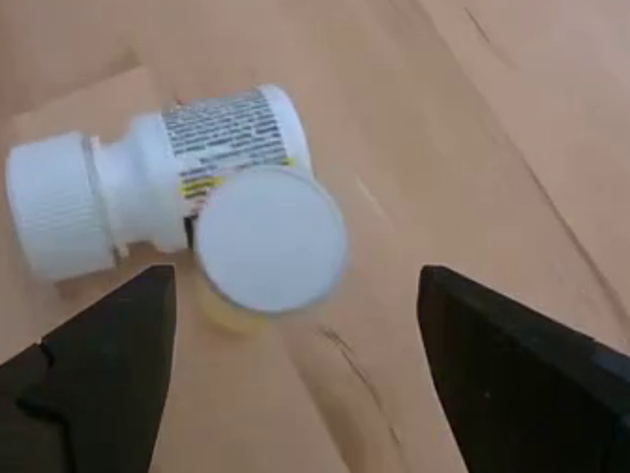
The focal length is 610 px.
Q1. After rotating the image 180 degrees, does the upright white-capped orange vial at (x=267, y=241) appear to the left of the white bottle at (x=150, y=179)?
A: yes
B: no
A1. A

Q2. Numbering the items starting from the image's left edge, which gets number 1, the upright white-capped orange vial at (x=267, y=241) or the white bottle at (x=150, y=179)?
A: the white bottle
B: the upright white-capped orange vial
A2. A

